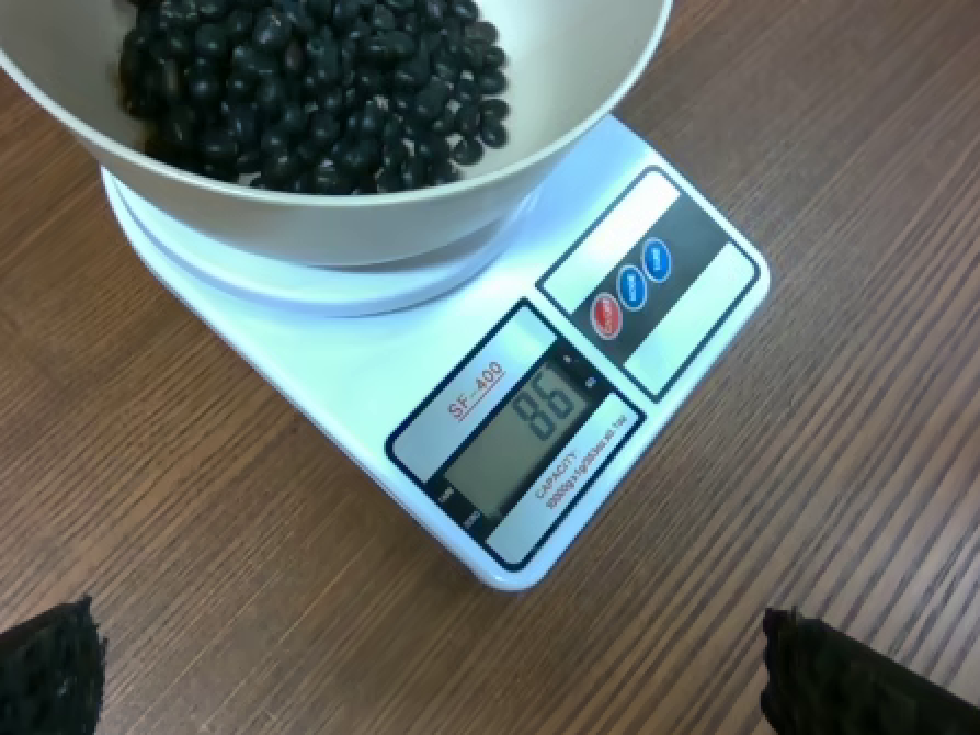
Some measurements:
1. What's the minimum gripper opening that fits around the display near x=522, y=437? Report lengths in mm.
20
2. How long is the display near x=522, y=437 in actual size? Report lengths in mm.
49
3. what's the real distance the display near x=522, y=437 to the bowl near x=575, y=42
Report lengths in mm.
119
